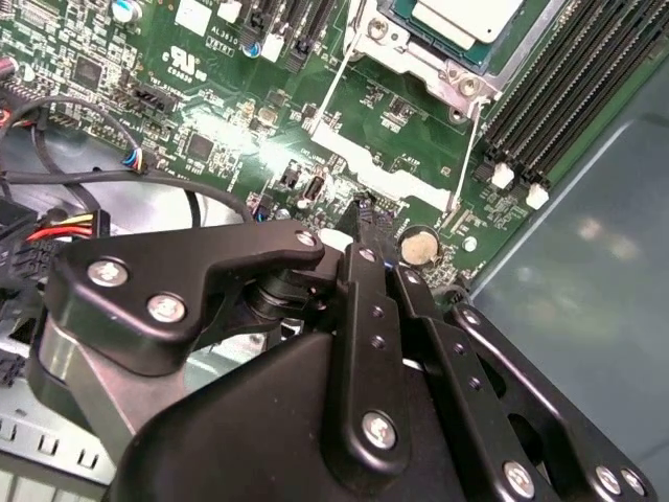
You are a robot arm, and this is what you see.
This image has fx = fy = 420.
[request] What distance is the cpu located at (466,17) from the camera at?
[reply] 6.5 inches
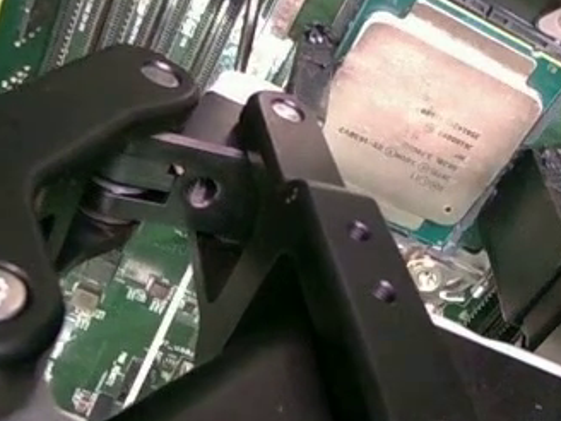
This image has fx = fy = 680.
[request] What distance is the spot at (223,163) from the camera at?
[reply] 4.1 inches
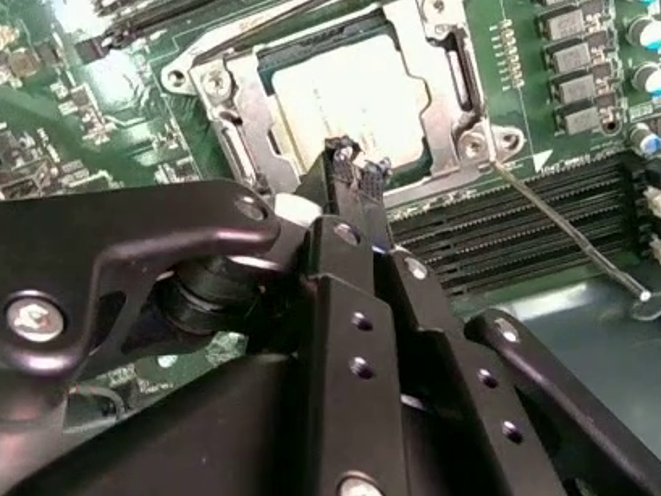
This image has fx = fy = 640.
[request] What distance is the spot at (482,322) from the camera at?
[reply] 4.9 inches
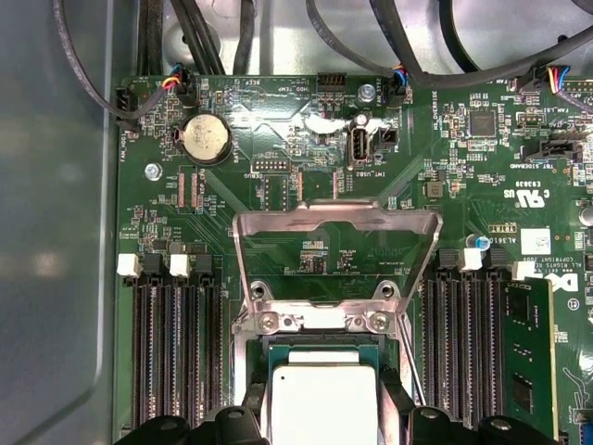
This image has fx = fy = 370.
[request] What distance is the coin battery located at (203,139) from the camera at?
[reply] 6.2 inches
